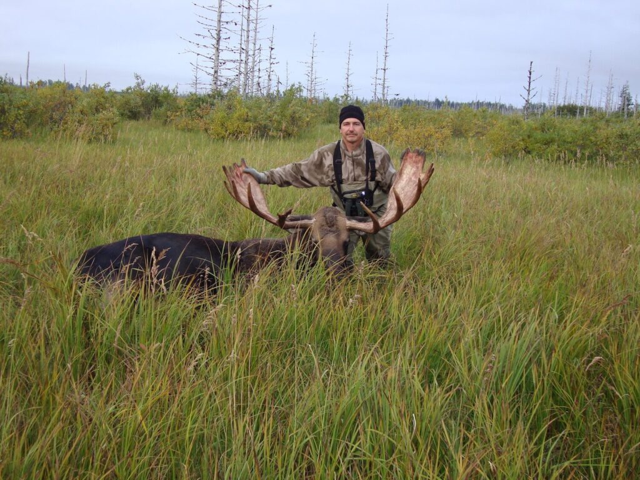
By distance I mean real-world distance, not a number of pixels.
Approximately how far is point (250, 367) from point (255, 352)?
118mm

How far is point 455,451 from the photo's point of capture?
210 cm

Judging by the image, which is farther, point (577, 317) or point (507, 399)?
point (577, 317)

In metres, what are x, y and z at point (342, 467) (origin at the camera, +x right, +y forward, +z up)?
(0.09, 2.00, -0.91)

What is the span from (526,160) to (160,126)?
982 centimetres

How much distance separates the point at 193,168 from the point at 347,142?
3.10m

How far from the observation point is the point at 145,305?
125 inches

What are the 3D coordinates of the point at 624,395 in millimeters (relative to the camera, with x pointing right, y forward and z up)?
(1435, 2357, -735)

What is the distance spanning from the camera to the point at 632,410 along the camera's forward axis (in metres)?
2.42

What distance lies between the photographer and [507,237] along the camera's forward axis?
16.8 feet

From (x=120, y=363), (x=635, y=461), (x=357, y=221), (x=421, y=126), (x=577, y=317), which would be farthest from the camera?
(x=421, y=126)

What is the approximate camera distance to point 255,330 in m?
2.90

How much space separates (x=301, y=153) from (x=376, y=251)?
207 inches

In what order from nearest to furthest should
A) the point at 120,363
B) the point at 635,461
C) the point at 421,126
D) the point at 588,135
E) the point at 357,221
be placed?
the point at 635,461, the point at 120,363, the point at 357,221, the point at 588,135, the point at 421,126

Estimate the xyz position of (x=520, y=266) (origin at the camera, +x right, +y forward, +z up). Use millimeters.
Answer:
(1745, 4359, -231)

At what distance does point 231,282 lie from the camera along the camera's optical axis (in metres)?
4.17

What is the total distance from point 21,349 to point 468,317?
2533 mm

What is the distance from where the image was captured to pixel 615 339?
2.85 m

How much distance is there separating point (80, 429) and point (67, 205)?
12.9ft

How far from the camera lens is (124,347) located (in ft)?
9.41

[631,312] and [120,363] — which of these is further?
[631,312]

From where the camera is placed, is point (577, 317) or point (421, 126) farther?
point (421, 126)

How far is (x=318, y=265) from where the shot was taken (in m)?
4.04
